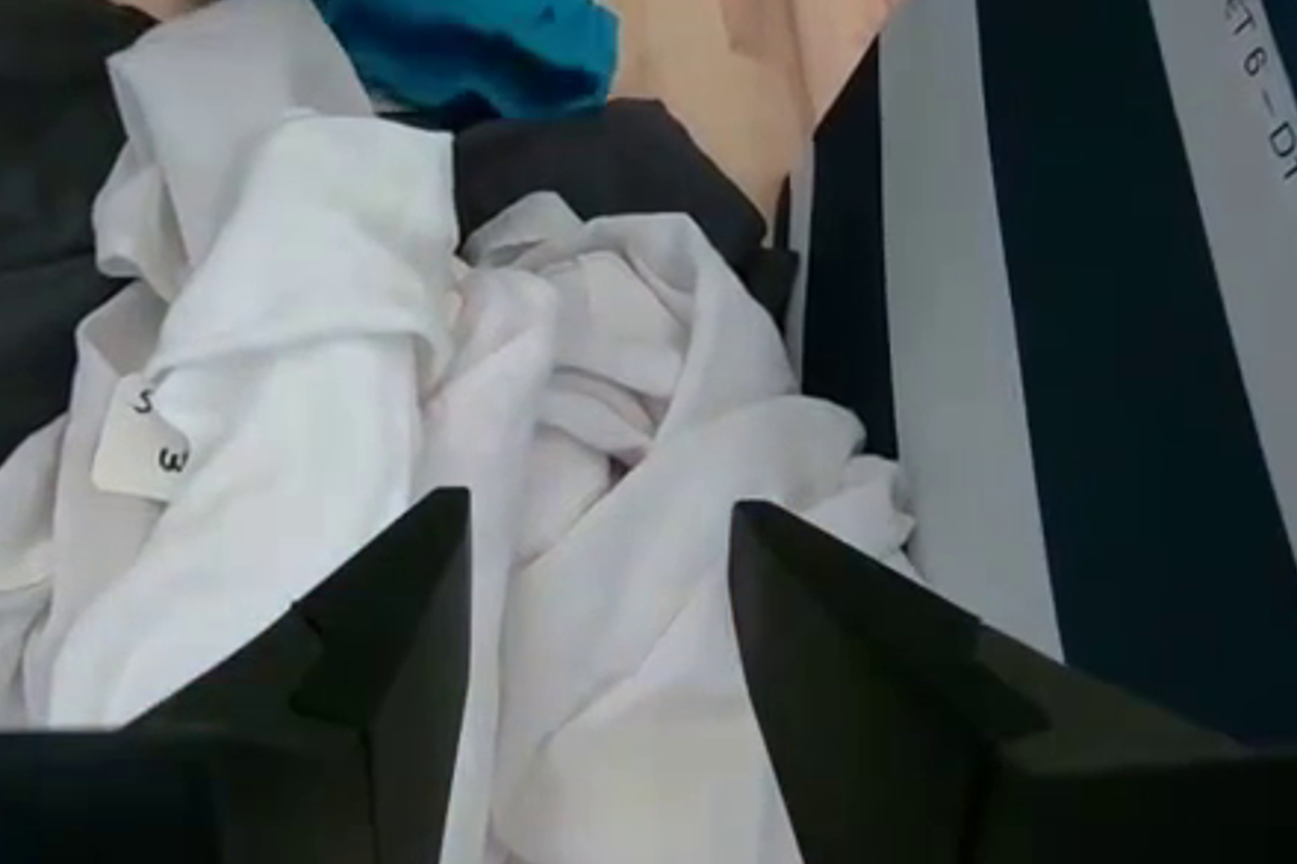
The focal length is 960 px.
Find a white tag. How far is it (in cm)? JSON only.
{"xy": [142, 452], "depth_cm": 23.8}
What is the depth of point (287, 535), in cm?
22.4
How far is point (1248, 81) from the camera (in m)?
0.210
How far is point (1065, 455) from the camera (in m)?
0.247
